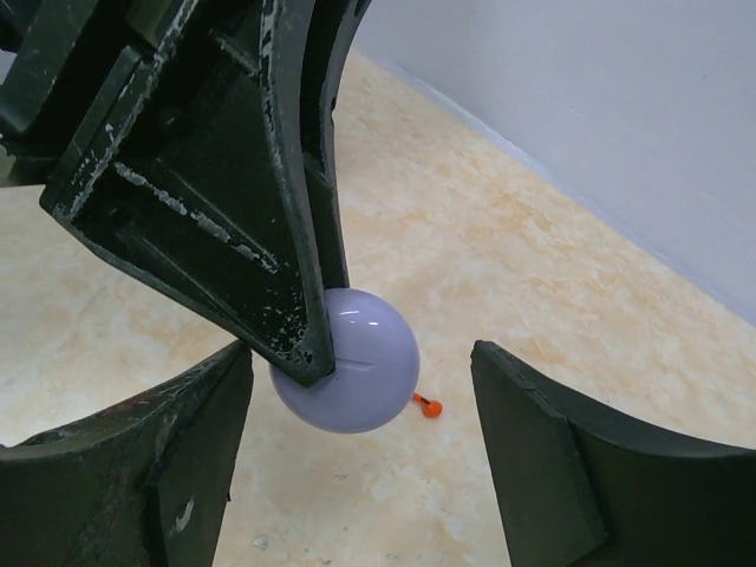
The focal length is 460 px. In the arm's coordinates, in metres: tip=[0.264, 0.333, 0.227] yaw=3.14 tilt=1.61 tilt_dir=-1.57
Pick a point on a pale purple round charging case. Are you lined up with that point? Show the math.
Pale purple round charging case: at (371, 384)
Spot straight below the gripper: (366, 350)
Offset right in the image ≈ 0.002 m
Offset up in the image ≈ -0.013 m
Image right, in the arm's axes = (cos(yaw), sin(yaw)) = (cos(3.14), sin(3.14)) = (-1.000, 0.002)
Image up, in the arm's axes = (-sin(yaw), cos(yaw)) = (-0.002, -1.000)
Move = offset right × image right + offset up × image up = 0.002 × (-1.000, 0.002) + (-0.013) × (-0.002, -1.000) = (-0.002, 0.013) m
Goal = tip + move = (0.264, 0.333) + (-0.002, 0.013) = (0.262, 0.346) m
Length of the move = √((-0.002)² + 0.013²) = 0.013 m
Lined up (within 0.02 m)? 0.013 < 0.02, so yes
